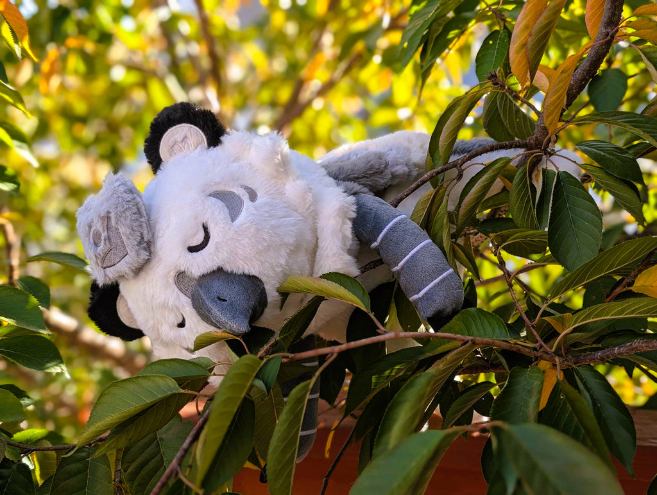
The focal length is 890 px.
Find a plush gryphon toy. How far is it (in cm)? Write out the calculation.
Pixel: (255, 235)
Edge pixels: (84, 248), (508, 153)
Size in pixels = √((508 − 84)² + (248 − 153)²) = 435 px
Actual size ≈ 32.9 cm
Distance from the camera = focal length × actual size ÷ size in pixels = 890 × 32.9 ÷ 435 = 67.3 cm
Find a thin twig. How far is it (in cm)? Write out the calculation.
Pixel: (418, 334)
Edge pixels: (281, 356), (550, 356)
Size in pixels = 550 − 281 = 269 px
Actual size ≈ 16.7 cm
Distance from the camera = focal length × actual size ÷ size in pixels = 890 × 16.7 ÷ 269 = 55.3 cm
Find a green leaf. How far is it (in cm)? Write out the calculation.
Pixel: (225, 408)
Edge pixels: (197, 477), (250, 354)
Size in pixels = √((250 − 197)² + (477 − 354)²) = 134 px
Actual size ≈ 7.9 cm
Distance from the camera = focal length × actual size ÷ size in pixels = 890 × 7.9 ÷ 134 = 52.5 cm
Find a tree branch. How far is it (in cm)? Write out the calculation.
Pixel: (457, 165)
Edge pixels: (389, 202), (525, 139)
Size in pixels = √((525 − 389)² + (202 − 139)²) = 150 px
Actual size ≈ 11.8 cm
Distance from the camera = focal length × actual size ÷ size in pixels = 890 × 11.8 ÷ 150 = 70.0 cm
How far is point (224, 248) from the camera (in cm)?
64.6
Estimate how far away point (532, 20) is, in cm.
65.5
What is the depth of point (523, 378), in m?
0.553
